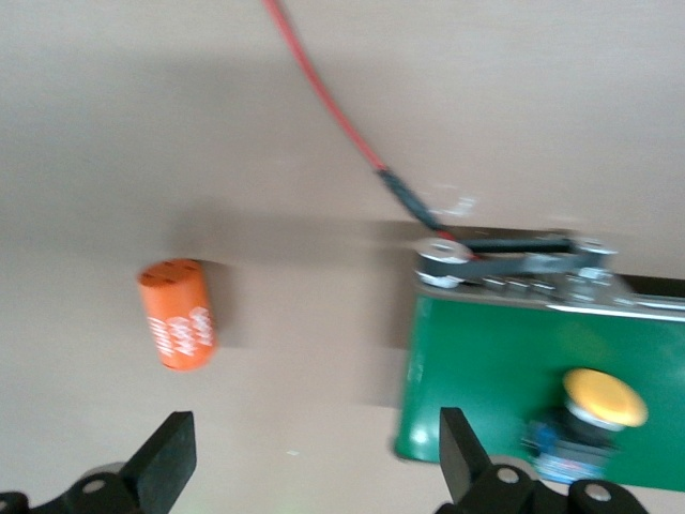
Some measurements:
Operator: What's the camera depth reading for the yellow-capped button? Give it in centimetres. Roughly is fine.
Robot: 25 cm
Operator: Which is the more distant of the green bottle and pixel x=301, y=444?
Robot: green bottle not visible
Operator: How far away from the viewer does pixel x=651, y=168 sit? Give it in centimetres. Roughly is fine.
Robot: 27 cm
